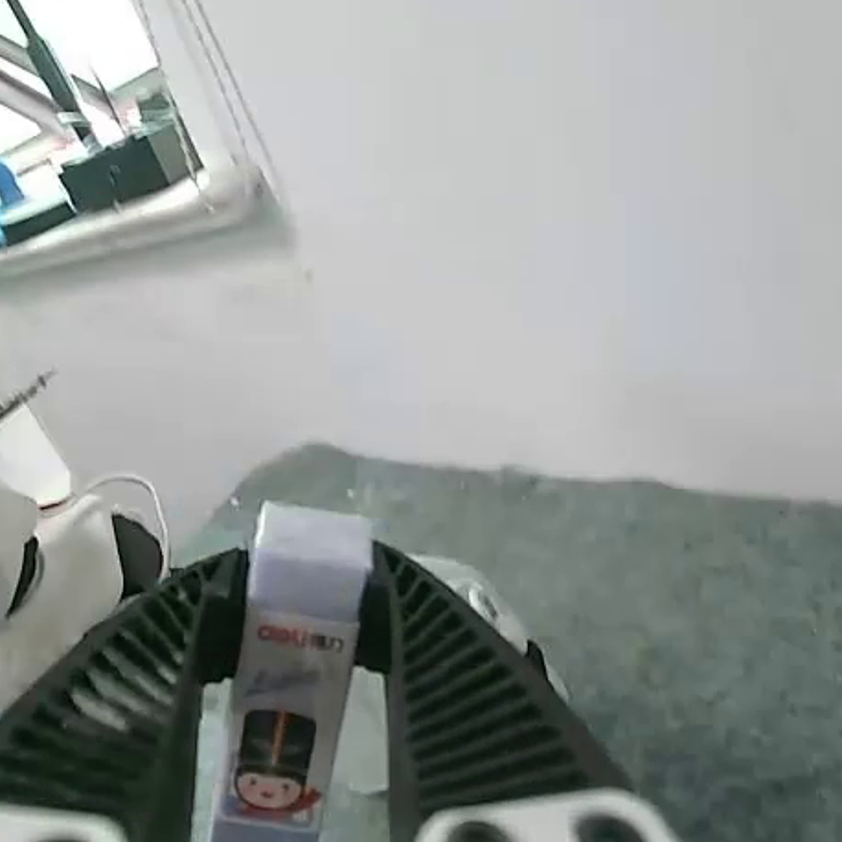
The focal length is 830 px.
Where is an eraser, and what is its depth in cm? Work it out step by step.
Location: (295, 677)
Edges: (236, 671), (348, 687)
Span in pixels = √((348 − 236)² + (687 − 671)²) = 113 px
Real span ≈ 1.7 cm
Depth = focal length × real span ÷ span in pixels = 830 × 1.7 ÷ 113 = 12.5 cm
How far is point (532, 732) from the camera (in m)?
0.088
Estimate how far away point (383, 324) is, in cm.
60.3
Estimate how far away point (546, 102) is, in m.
0.433
